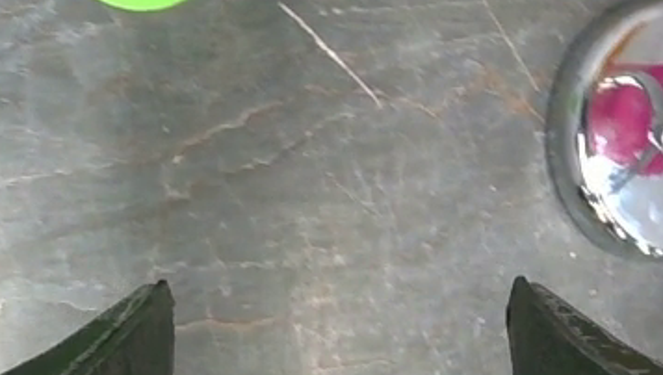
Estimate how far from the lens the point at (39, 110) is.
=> 351 mm
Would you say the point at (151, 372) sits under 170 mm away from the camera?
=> yes
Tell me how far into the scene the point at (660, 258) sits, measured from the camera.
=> 443 mm
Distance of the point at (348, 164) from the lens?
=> 395 mm
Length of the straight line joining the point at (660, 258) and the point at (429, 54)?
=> 176 mm
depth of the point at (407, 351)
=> 412 mm
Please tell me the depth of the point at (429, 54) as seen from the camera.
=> 404 mm
